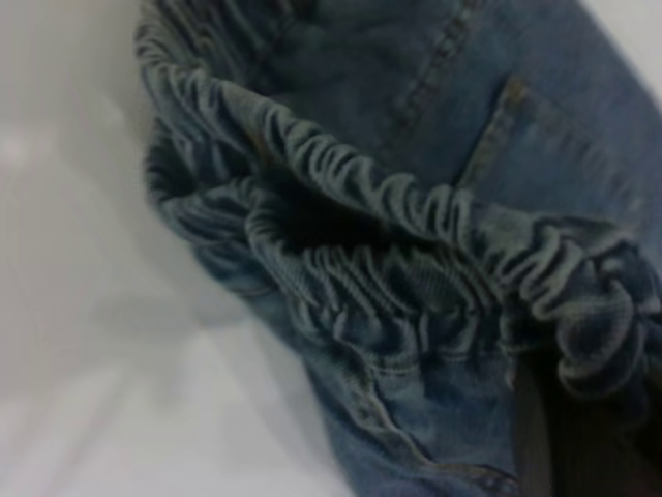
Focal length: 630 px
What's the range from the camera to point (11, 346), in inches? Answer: 7.7 in
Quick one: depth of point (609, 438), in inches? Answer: 3.8 in
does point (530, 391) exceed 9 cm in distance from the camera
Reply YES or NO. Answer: YES
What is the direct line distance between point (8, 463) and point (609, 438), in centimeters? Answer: 18.0 cm
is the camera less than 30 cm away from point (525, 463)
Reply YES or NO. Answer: YES
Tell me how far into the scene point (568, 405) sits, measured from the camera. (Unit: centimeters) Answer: 10.5 cm
